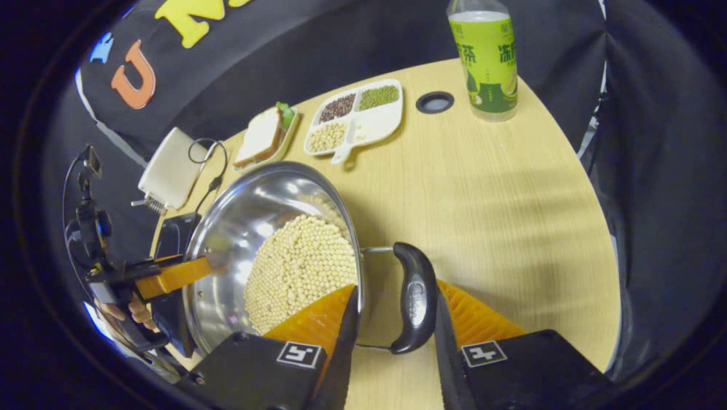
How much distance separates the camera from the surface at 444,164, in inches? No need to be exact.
9 in or so.
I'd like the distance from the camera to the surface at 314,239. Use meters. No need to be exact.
0.25 m, roughly.
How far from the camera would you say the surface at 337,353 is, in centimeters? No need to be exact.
It's about 8 cm away.
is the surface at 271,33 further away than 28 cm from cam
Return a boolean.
true
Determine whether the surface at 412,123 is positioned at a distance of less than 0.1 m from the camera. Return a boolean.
false
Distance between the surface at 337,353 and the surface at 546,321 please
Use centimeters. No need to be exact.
About 16 cm, straight-line.
